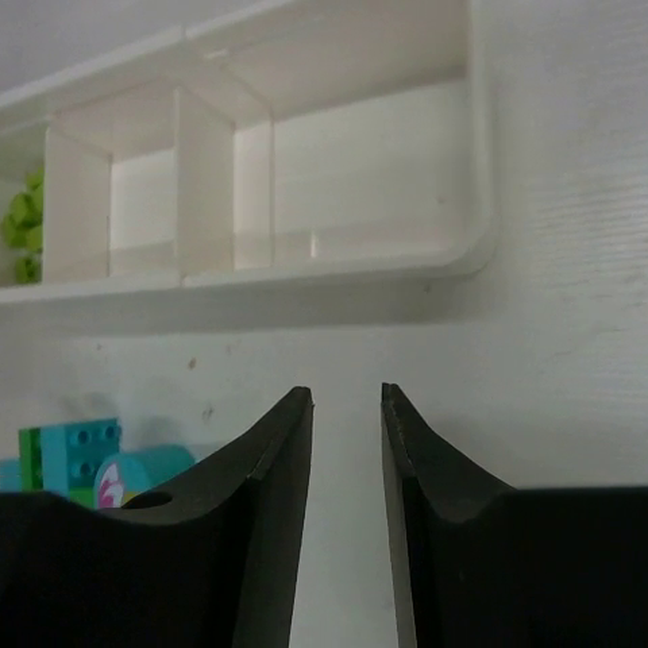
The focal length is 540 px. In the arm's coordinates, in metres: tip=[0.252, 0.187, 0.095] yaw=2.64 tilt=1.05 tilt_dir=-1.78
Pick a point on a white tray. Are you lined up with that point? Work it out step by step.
White tray: pixel (303, 141)
Spot straight below the gripper: (434, 392)
Offset right in the picture ≈ -0.056 m
Offset up in the picture ≈ 0.114 m
Picture right, in the arm's axes = (cos(yaw), sin(yaw)) = (cos(2.64), sin(2.64)) = (-0.877, 0.481)
Picture up, in the arm's axes = (-sin(yaw), cos(yaw)) = (-0.481, -0.877)
Move = offset right × picture right + offset up × picture up = -0.056 × (-0.877, 0.481) + 0.114 × (-0.481, -0.877) = (-0.006, -0.127) m
Target = tip + move = (0.252, 0.187) + (-0.006, -0.127) = (0.246, 0.060) m
Length of the move = √((-0.006)² + (-0.127)²) = 0.127 m
Lined up (within 0.02 m)? 0.127 ≥ 0.02, so no
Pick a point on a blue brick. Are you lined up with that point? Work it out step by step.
Blue brick: pixel (74, 448)
Spot straight below the gripper: (434, 392)
Offset right in the picture ≈ -0.181 m
Offset up in the picture ≈ -0.027 m
Picture right, in the arm's axes = (cos(yaw), sin(yaw)) = (cos(2.64), sin(2.64)) = (-0.877, 0.481)
Picture up, in the arm's axes = (-sin(yaw), cos(yaw)) = (-0.481, -0.877)
Move = offset right × picture right + offset up × picture up = -0.181 × (-0.877, 0.481) + (-0.027) × (-0.481, -0.877) = (0.172, -0.063) m
Target = tip + move = (0.252, 0.187) + (0.172, -0.063) = (0.424, 0.124) m
Length of the move = √(0.172² + (-0.063)²) = 0.183 m
Lined up (within 0.02 m)? 0.183 ≥ 0.02, so no
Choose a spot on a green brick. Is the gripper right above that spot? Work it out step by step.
Green brick: pixel (30, 438)
Spot straight below the gripper: (434, 392)
Offset right in the picture ≈ -0.210 m
Offset up in the picture ≈ -0.023 m
Picture right, in the arm's axes = (cos(yaw), sin(yaw)) = (cos(2.64), sin(2.64)) = (-0.877, 0.481)
Picture up, in the arm's axes = (-sin(yaw), cos(yaw)) = (-0.481, -0.877)
Move = offset right × picture right + offset up × picture up = -0.210 × (-0.877, 0.481) + (-0.023) × (-0.481, -0.877) = (0.195, -0.081) m
Target = tip + move = (0.252, 0.187) + (0.195, -0.081) = (0.447, 0.106) m
Length of the move = √(0.195² + (-0.081)²) = 0.211 m
Lined up (within 0.02 m)? 0.211 ≥ 0.02, so no
